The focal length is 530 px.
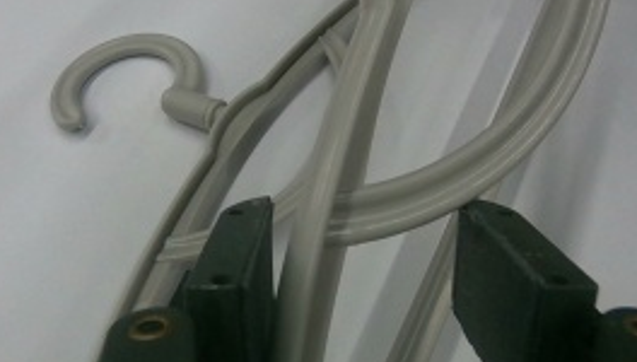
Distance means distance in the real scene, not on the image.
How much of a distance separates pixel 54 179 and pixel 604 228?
0.204m

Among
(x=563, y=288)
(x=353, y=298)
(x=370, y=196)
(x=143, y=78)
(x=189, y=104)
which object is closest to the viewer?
(x=563, y=288)

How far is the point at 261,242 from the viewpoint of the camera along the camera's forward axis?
0.291 ft

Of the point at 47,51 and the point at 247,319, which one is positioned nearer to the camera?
the point at 247,319

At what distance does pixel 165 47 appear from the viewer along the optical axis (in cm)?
23.8

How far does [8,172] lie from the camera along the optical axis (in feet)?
0.680

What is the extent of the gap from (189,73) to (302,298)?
16.0 centimetres

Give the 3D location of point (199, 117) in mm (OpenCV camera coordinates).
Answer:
(-47, -25, 207)

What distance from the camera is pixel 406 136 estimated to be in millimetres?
206

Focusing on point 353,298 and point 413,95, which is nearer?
point 353,298

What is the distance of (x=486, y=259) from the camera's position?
88 mm

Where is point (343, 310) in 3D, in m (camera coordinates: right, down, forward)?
(0.008, 0.042, 0.167)

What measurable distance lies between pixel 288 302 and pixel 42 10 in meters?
0.243

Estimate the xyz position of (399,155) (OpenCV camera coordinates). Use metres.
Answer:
(0.031, -0.010, 0.201)

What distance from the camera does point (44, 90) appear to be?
0.763 ft

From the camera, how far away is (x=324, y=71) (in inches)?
8.97

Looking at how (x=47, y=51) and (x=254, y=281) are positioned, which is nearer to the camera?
(x=254, y=281)

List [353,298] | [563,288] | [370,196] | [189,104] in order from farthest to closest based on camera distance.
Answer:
[189,104] > [353,298] > [370,196] > [563,288]

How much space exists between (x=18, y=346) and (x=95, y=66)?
0.124 meters

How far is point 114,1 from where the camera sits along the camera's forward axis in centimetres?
26.5

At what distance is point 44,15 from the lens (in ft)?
0.859

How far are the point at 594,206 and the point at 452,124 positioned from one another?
60mm

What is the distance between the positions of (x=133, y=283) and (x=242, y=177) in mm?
55
